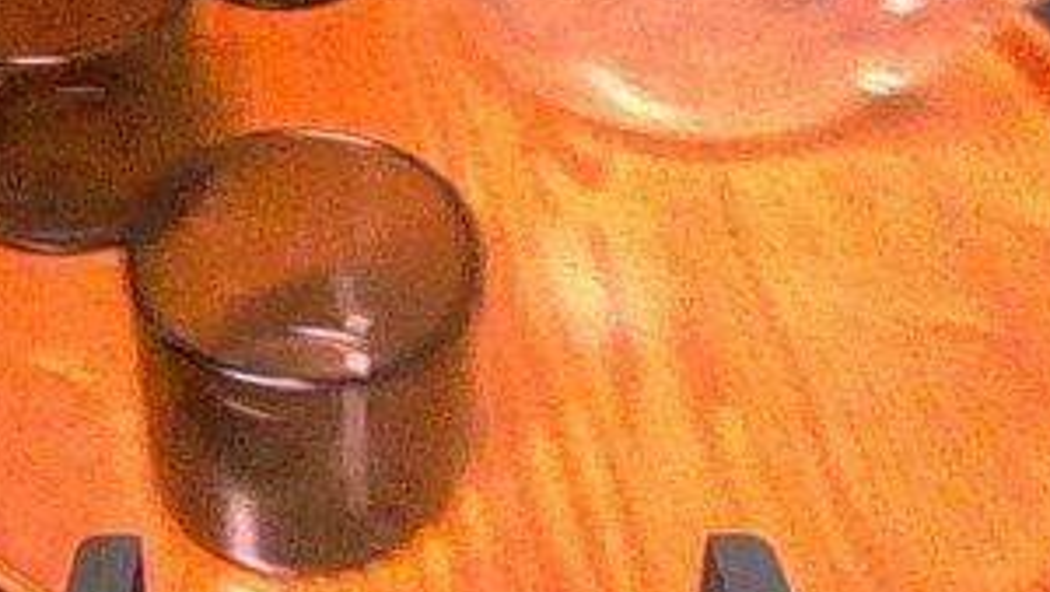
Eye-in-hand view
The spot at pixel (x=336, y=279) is 2.1 centimetres above the table.
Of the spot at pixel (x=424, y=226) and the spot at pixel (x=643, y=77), the spot at pixel (x=424, y=226) is higher.
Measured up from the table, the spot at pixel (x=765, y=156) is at 0.0 centimetres.
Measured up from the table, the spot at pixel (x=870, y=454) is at 0.0 centimetres.
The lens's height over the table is 23.9 centimetres.
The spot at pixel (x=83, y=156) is 3.3 centimetres above the table.
